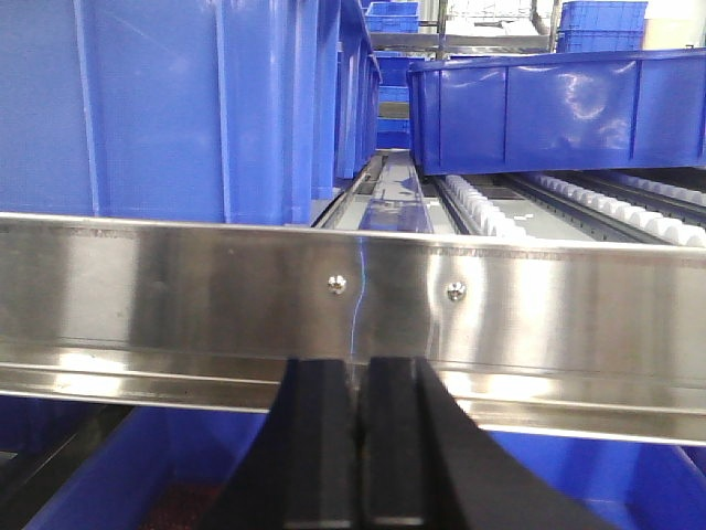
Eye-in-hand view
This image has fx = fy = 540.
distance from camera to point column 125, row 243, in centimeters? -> Roughly 26.9 centimeters from the viewpoint.
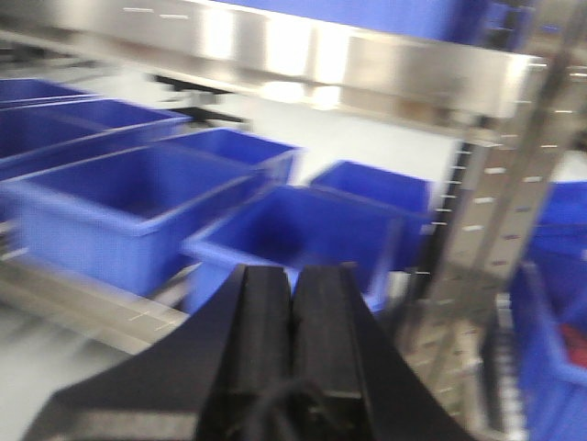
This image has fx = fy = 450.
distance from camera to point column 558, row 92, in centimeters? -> Roughly 59.5 centimeters from the viewpoint.
